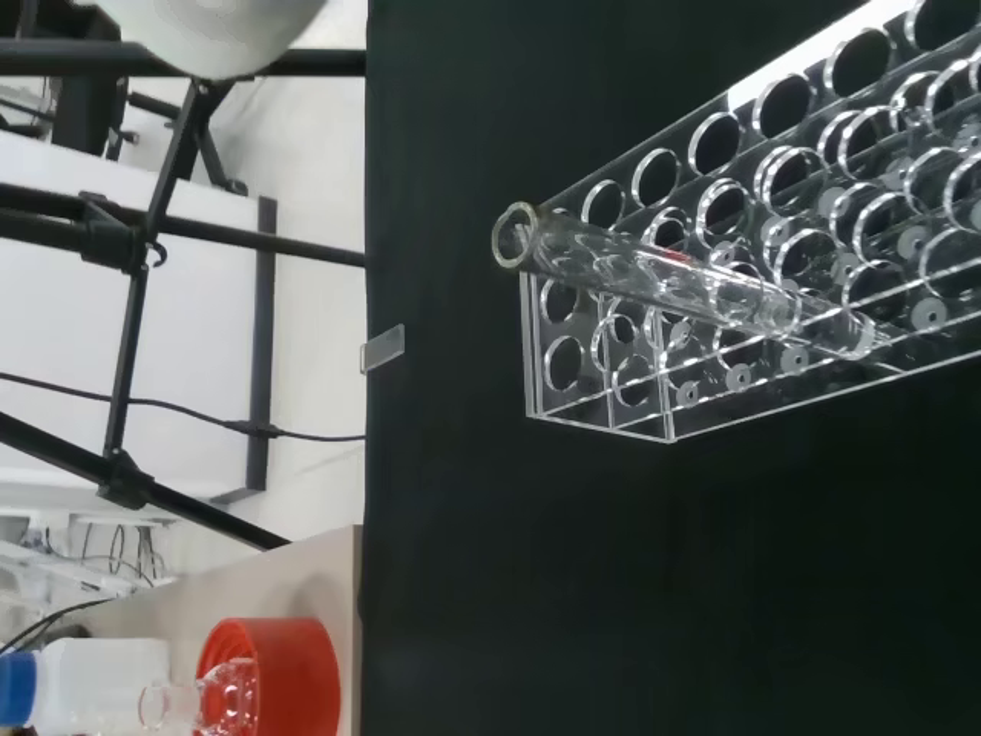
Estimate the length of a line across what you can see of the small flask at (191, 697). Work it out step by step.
True span: about 6.0 cm
Opposite edges: (140, 697), (256, 697)
Apparent span = 256 - 140 = 116 px
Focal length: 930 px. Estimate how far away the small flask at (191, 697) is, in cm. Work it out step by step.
Depth = focal length * true span / apparent span = 930 * 6.0 / 116 = 48.1 cm
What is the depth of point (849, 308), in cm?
28.0
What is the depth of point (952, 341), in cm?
28.5
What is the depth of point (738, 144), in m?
0.281
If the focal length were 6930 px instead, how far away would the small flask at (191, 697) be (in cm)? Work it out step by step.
Depth = focal length * true span / apparent span = 6930 * 6.0 / 116 = 358.4 cm
